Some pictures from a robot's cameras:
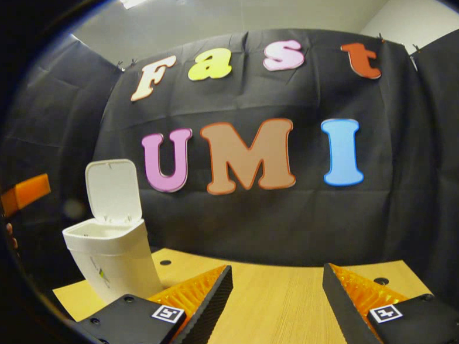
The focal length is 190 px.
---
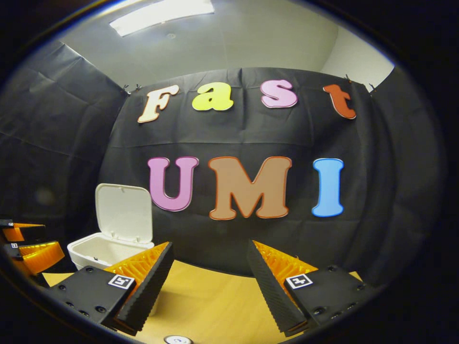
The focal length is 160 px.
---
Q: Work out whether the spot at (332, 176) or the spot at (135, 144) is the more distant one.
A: the spot at (135, 144)
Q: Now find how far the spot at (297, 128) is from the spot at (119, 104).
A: 119.0 centimeters
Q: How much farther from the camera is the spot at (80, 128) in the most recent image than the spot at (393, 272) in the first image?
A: 25.8 centimeters
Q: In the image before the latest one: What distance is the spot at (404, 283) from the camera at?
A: 30.9 centimeters
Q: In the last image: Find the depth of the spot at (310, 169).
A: 59.9 centimeters
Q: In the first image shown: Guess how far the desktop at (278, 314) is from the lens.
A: 34.8 centimeters
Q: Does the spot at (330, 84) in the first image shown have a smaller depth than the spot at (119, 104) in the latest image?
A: yes
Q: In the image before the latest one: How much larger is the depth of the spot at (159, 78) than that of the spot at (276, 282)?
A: 38.1 centimeters
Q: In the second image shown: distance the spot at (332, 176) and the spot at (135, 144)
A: 102.4 centimeters
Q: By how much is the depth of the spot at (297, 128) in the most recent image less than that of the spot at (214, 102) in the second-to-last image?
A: 16.0 centimeters
